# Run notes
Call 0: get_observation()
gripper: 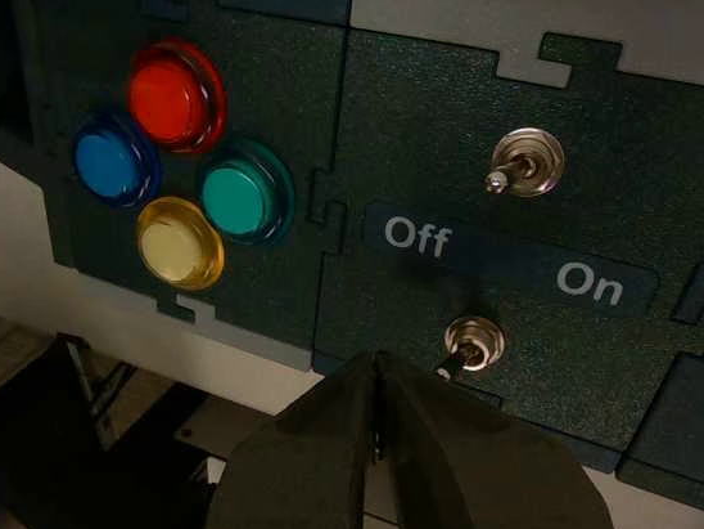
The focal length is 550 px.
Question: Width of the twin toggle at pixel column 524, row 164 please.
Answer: It measures about 1.8 cm.

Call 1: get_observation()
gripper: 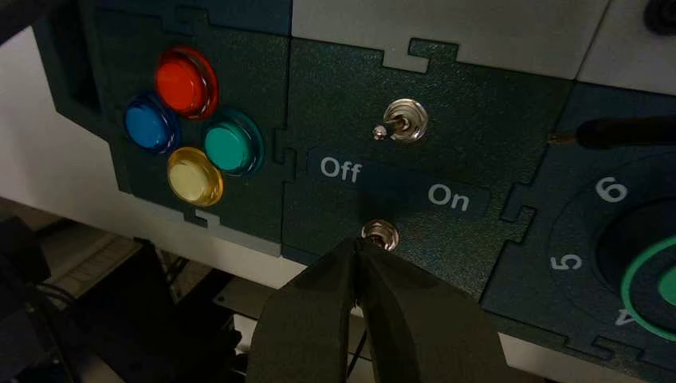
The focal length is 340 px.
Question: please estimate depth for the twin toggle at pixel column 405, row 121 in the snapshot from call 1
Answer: It's roughly 13.1 cm from the lens.

